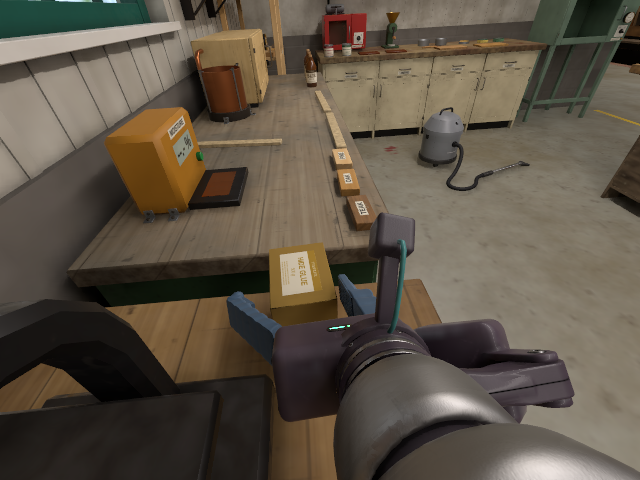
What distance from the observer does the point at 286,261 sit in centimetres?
40.4

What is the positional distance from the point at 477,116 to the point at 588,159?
1.148 meters

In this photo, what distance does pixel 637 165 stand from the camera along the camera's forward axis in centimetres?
197.4

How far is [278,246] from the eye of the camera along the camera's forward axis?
0.621 metres

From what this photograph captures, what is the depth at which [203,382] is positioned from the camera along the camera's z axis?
1.187 ft

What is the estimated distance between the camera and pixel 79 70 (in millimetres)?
745

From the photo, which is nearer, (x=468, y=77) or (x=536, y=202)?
(x=536, y=202)

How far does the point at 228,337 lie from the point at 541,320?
158.0 cm

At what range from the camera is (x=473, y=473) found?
65mm

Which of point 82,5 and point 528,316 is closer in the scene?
point 82,5

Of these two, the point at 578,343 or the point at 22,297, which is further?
the point at 578,343

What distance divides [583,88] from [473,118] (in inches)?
78.97

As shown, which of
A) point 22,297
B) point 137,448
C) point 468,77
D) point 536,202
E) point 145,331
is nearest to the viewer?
point 137,448

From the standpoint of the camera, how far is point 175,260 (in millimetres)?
601

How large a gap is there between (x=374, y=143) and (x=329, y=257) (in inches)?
117.58

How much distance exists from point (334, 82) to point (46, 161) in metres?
2.883

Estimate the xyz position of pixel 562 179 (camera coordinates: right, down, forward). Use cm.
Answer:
(207.0, -51.6, 248.3)

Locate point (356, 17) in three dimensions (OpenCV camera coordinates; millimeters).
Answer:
(373, -2274, 2973)

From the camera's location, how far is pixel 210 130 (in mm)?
1255

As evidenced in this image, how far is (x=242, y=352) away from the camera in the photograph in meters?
0.432

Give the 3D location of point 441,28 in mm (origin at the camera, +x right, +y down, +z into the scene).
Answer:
(1409, -2453, 3374)

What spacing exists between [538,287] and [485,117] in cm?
254.2

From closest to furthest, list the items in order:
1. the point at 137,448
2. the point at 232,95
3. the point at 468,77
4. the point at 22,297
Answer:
the point at 137,448, the point at 22,297, the point at 232,95, the point at 468,77
